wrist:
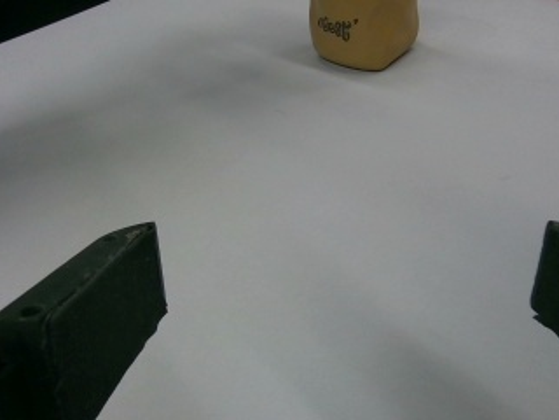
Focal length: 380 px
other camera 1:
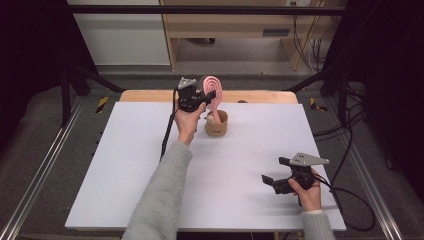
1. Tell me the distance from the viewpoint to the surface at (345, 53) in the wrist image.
280 mm
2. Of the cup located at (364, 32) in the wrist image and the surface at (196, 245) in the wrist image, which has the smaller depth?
The surface at (196, 245) in the wrist image
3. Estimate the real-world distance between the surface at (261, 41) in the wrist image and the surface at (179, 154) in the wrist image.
169 mm
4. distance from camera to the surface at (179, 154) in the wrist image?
262 mm
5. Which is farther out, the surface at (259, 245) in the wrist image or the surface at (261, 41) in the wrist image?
The surface at (261, 41) in the wrist image
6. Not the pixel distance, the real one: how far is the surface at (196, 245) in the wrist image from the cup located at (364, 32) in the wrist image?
186 mm
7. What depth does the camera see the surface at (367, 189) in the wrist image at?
200 mm
